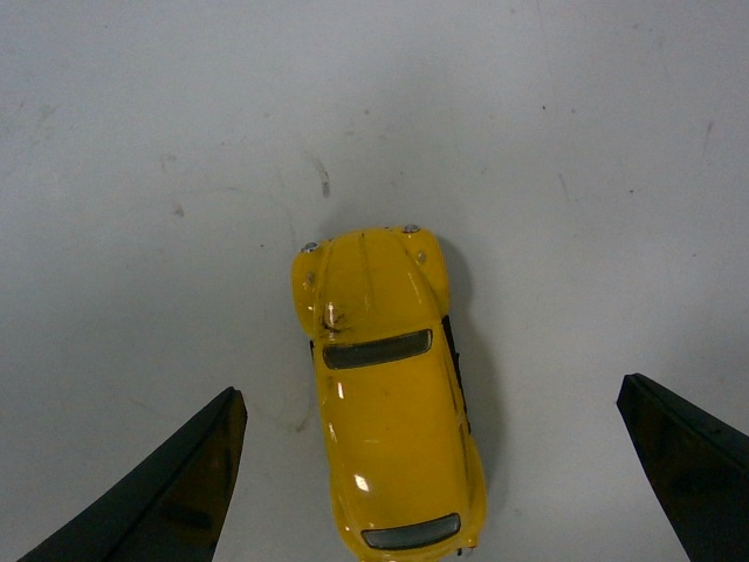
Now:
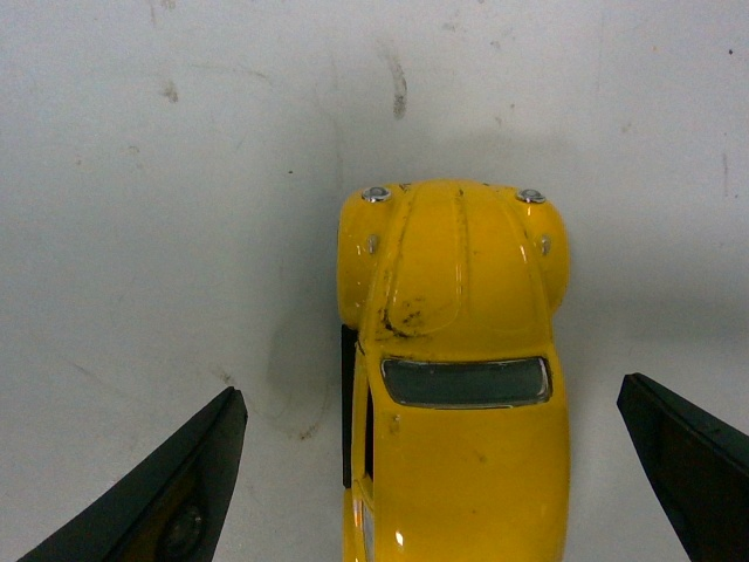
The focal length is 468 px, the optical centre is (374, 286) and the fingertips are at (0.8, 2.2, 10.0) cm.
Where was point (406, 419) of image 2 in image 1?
[337, 377]
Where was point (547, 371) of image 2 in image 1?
[431, 336]
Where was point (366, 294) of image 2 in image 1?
[312, 311]
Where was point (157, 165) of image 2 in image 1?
[176, 258]
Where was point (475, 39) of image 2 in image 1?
[367, 136]
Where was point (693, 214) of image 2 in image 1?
[548, 219]
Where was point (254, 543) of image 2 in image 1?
[277, 518]
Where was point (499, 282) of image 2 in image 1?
[388, 286]
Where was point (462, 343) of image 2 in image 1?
[373, 329]
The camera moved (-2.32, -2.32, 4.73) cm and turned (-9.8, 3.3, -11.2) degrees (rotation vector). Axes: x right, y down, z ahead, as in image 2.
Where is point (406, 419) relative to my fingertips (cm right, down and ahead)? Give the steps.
In image 1: (337, 377)
Lens distortion: small
Corrected for the turn = (337, 377) rotated by (9.8, -3.3, 11.2) degrees = (302, 285)
Parallax in y = 285 − 419 = -134 px
Pixels from centre = 285 − 286 = -1 px
Depth = (focal length × move down − pixels from centre × move ahead) / parallax = (468 × (-2.32) − (-1) × 4.73) / (-134) = (-1085.76 − (-4.73)) / (-134) = -1081.03 / (-134) = 8.1 cm
Right of the camera = (x − centre x) × depth / focal length = (406 − 374) × 8.1 / 468 = 0.6 cm
Down from the camera = (y − centre y) × depth / focal length = (419 − 286) × 8.1 / 468 = 2.3 cm
From the fingertips = (right, down, depth) − fingertips = (0.6, 2.3, 8.1) − (0.8, 2.2, 10.0) = (-0.2, 0.1, -1.9) cm
Is that point where the fingertips would close? yes
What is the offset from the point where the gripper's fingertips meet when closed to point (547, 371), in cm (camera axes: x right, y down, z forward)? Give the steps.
In image 1: (431, 336)
Lens distortion: small
Corrected for the turn = (431, 336) rotated by (9.8, -3.3, 11.2) degrees = (401, 264)
Parallax in x = 401 − 547 = -146 px
Pixels from centre = 401 − 374 = 27 px
Depth = (focal length × move right − pixels from centre × move ahead) / parallax = (468 × (-2.32) − 27 × 4.73) / (-146) = (-1085.76 − 127.71) / (-146) = -1213.47 / (-146) = 8.3 cm
Right of the camera = (x − centre x) × depth / focal length = (547 − 374) × 8.3 / 468 = 3.1 cm
Down from the camera = (y − centre y) × depth / focal length = (371 − 286) × 8.3 / 468 = 1.5 cm
From the fingertips = (right, down, depth) − fingertips = (3.1, 1.5, 8.3) − (0.8, 2.2, 10.0) = (2.3, -0.7, -1.7) cm
Is that point where the fingertips would close? maybe
